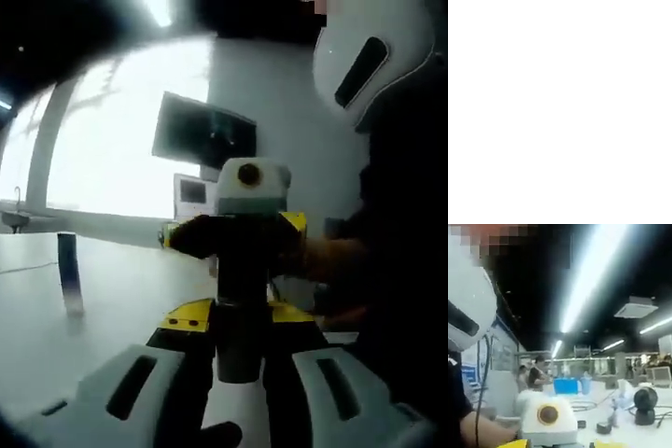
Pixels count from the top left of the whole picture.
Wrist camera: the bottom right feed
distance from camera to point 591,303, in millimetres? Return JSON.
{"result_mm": 3945}

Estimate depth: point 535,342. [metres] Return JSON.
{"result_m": 5.818}

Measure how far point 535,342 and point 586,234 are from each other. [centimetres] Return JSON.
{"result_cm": 435.4}

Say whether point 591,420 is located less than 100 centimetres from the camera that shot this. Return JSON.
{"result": true}

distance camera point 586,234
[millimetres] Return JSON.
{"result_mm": 1944}

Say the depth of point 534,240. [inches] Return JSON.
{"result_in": 80.5}

